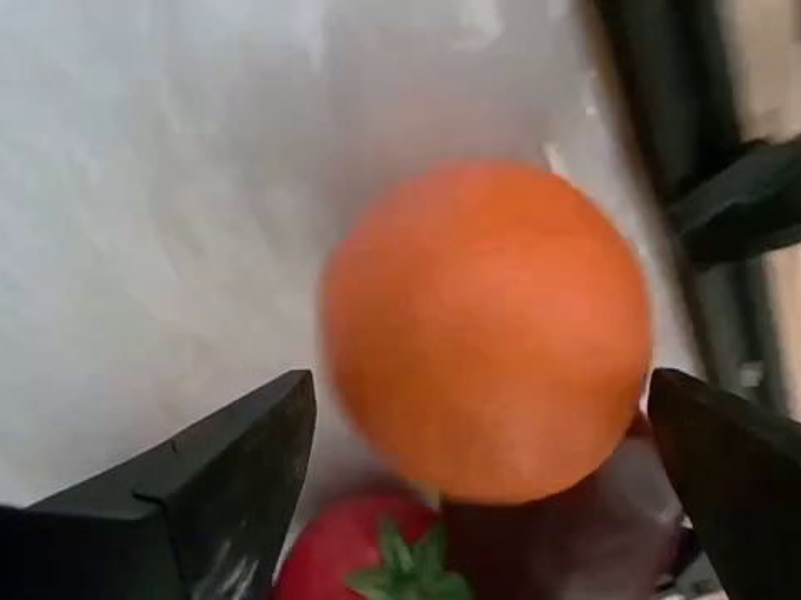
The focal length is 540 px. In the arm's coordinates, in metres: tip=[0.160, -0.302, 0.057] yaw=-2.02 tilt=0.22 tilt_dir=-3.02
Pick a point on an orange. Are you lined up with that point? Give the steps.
Orange: at (486, 325)
Going straight down, the gripper lands at: (483, 394)
Gap right in the image ≈ -0.001 m
Gap up in the image ≈ 0.021 m
Image right, in the arm's axes = (cos(yaw), sin(yaw)) = (cos(-2.02), sin(-2.02)) = (-0.434, -0.901)
Image up, in the arm's axes = (-sin(yaw), cos(yaw)) = (0.901, -0.434)
Move = gap right × image right + gap up × image up = -0.001 × (-0.434, -0.901) + 0.021 × (0.901, -0.434) = (0.019, -0.008) m
New position = tip + move = (0.160, -0.302) + (0.019, -0.008) = (0.179, -0.310) m
Length of the move = √(0.019² + (-0.008)²) = 0.021 m
Lined up (within 0.02 m)? 0.021 ≥ 0.02, so no
